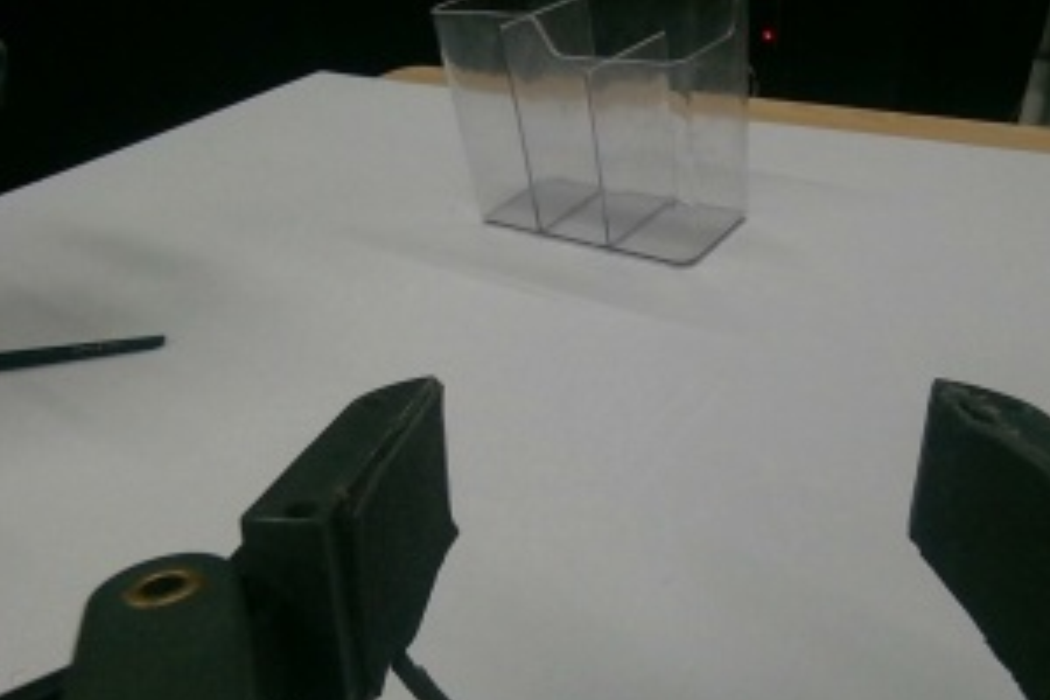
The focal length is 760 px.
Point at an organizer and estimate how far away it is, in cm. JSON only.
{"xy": [593, 75], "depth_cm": 29.8}
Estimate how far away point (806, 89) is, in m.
1.738
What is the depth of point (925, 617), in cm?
18.7
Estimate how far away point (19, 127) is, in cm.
63.1
